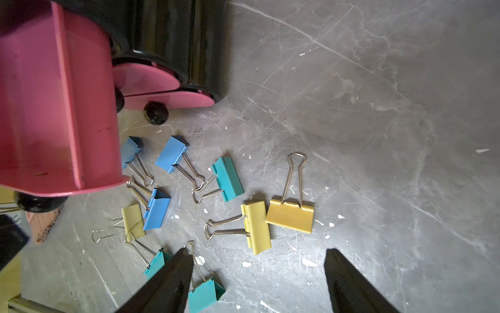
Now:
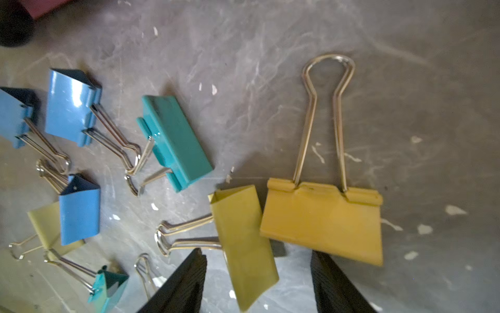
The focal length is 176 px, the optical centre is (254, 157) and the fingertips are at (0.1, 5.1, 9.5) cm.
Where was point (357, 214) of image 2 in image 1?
[304, 214]
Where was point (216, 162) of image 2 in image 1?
[246, 189]
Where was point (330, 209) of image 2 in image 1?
[294, 212]
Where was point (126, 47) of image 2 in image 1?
[209, 130]
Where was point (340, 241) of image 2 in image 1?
[296, 225]
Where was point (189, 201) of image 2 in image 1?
[228, 208]
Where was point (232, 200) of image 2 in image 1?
[254, 205]
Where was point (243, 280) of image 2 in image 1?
[256, 241]
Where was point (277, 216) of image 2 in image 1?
[273, 214]
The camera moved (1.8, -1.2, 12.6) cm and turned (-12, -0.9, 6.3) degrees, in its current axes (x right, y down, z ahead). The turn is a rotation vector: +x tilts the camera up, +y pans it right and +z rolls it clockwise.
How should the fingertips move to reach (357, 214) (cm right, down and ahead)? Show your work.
In image 1: (304, 214)
Lens distortion: small
With the camera's turn undone = (304, 214) rotated by (12, 0.9, -6.3) degrees = (309, 170)
Shift in x = 309 - 357 = -48 px
Pixels from centre = 309 - 254 = 55 px
Depth = (focal length · move right - pixels from centre · move ahead) / shift = (176 · 1.8 - 55 · 12.6) / (-48) = (316.8 - 693) / (-48) = -376.2 / (-48) = 7.8 cm
Right of the camera = (x - centre x) · depth / focal length = (357 - 254) · 7.8 / 176 = 4.6 cm
Down from the camera = (y - centre y) · depth / focal length = (214 - 157) · 7.8 / 176 = 2.5 cm
Offset = (right, down, depth) - fingertips = (4.6, 2.5, 7.8) - (0.1, 5.1, 9.5) = (4.5, -2.6, -1.7) cm
Would closing now pinch that exact spot? no
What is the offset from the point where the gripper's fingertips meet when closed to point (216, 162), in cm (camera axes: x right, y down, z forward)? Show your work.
In image 1: (246, 189)
Lens distortion: small
With the camera's turn undone = (246, 189) rotated by (12, 0.9, -6.3) degrees = (250, 152)
Shift in x = 250 - 216 = 34 px
Pixels from centre = 250 - 254 = -4 px
Depth = (focal length · move right - pixels from centre · move ahead) / shift = (176 · 1.8 - (-4) · 12.6) / 34 = (316.8 - (-50.4)) / 34 = 367.2 / 34 = 10.8 cm
Right of the camera = (x - centre x) · depth / focal length = (216 - 254) · 10.8 / 176 = -2.3 cm
Down from the camera = (y - centre y) · depth / focal length = (162 - 157) · 10.8 / 176 = 0.3 cm
Offset = (right, down, depth) - fingertips = (-2.3, 0.3, 10.8) - (0.1, 5.1, 9.5) = (-2.4, -4.8, 1.3) cm
Would closing now pinch that exact spot? no
